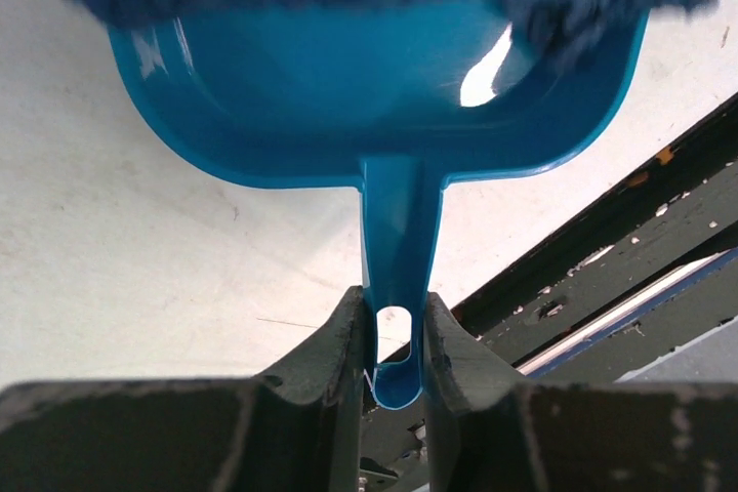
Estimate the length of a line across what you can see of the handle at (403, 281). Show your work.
Real size ≈ 1.8 cm
Edge pixels: (362, 282), (427, 281)
Size in pixels = √((427 − 362)² + (282 − 281)²) = 65 px
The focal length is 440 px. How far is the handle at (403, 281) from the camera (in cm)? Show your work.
Depth = focal length × real size ÷ size in pixels = 440 × 1.8 ÷ 65 = 12.2 cm
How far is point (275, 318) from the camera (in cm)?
20.3
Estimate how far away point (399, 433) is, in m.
0.30
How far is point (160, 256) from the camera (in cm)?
16.9
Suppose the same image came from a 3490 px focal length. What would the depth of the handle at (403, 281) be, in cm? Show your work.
Depth = focal length × real size ÷ size in pixels = 3490 × 1.8 ÷ 65 = 96.6 cm
